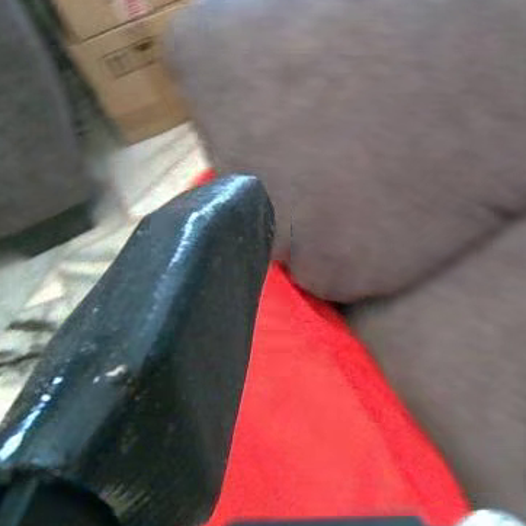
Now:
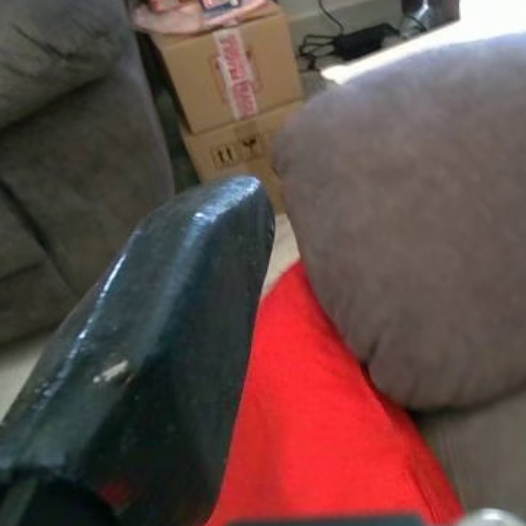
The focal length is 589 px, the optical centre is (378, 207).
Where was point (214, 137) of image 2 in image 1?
[101, 43]
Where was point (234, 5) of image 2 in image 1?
out of view
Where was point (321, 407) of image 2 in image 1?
hidden
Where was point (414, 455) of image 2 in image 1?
[342, 344]
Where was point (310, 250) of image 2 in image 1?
[219, 158]
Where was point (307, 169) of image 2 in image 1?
[204, 73]
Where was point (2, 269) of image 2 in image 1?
out of view
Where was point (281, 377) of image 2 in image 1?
hidden
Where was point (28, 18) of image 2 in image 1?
out of view
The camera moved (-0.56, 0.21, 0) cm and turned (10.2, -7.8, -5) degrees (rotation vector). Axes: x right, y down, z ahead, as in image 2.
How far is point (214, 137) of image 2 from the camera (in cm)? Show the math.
In image 1: (101, 43)
Lens distortion: small
Without the rotation = (101, 43) rotated by (-10.2, 7.8, 5) degrees = (211, 139)
Disparity in x = 211 - 214 = -3 px, too small to triangulate
Depth by eye ≈ 110.5 cm
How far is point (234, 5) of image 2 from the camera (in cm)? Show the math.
In image 1: out of view, so can't triangulate
Depth by eye ≈ 103.0 cm
